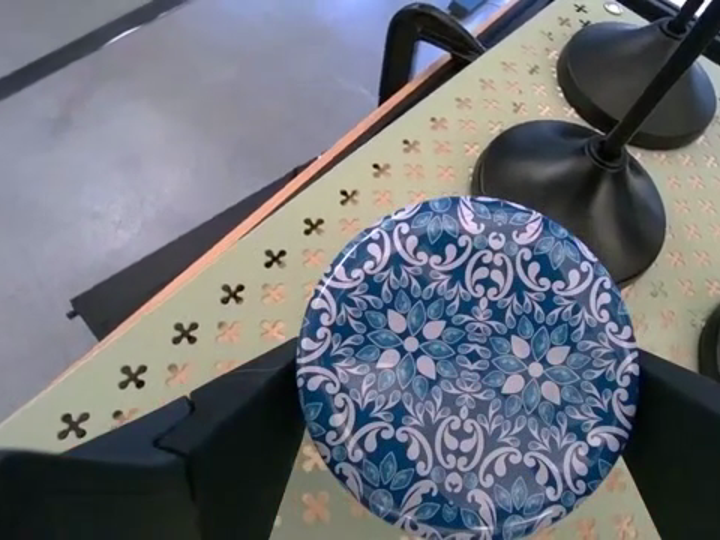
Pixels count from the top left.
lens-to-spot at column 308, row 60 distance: 5.3 feet
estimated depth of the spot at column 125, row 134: 4.6 feet
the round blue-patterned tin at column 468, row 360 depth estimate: 0.3 feet
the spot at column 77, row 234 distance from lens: 4.1 feet
